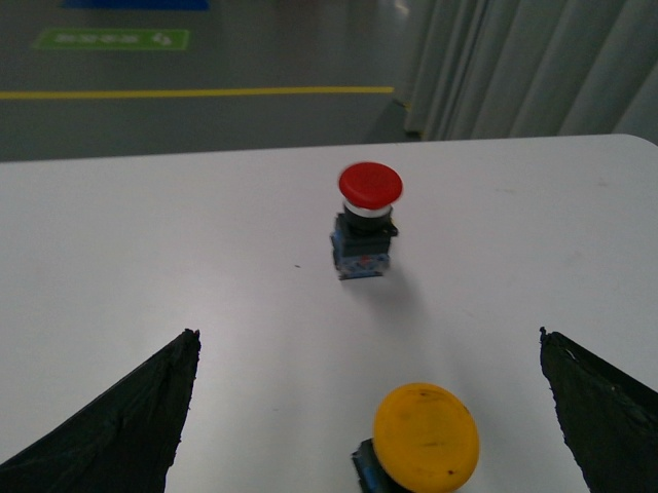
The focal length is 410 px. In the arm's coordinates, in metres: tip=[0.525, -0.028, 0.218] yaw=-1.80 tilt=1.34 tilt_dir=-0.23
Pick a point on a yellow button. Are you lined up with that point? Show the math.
Yellow button: at (425, 434)
Spot straight below the gripper: below the picture
Gap right in the picture ≈ 0.027 m
Gap up in the picture ≈ 0.002 m
Picture right, in the arm's axes = (cos(yaw), sin(yaw)) = (cos(-1.80), sin(-1.80)) = (-0.227, -0.974)
Picture up, in the arm's axes = (-sin(yaw), cos(yaw)) = (0.974, -0.227)
Move = gap right · picture right + gap up · picture up = 0.027 · (-0.227, -0.974) + 0.002 · (0.974, -0.227) = (-0.004, -0.027) m
New position = tip + move = (0.525, -0.028) + (-0.004, -0.027) = (0.521, -0.055) m
Distance to move = √((-0.004)² + (-0.027)²) = 0.027 m
Lined up (within 0.02 m)? 0.027 ≥ 0.02, so no
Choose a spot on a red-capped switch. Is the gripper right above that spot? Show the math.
Red-capped switch: at (368, 221)
Spot straight below the gripper: below the picture
Gap right in the picture ≈ 0.015 m
Gap up in the picture ≈ 0.132 m
Picture right, in the arm's axes = (cos(yaw), sin(yaw)) = (cos(-1.80), sin(-1.80)) = (-0.227, -0.974)
Picture up, in the arm's axes = (-sin(yaw), cos(yaw)) = (0.974, -0.227)
Move = gap right · picture right + gap up · picture up = 0.015 · (-0.227, -0.974) + 0.132 · (0.974, -0.227) = (0.125, -0.045) m
New position = tip + move = (0.525, -0.028) + (0.125, -0.045) = (0.650, -0.073) m
Distance to move = √(0.125² + (-0.045)²) = 0.133 m
Lined up (within 0.02 m)? 0.133 ≥ 0.02, so no
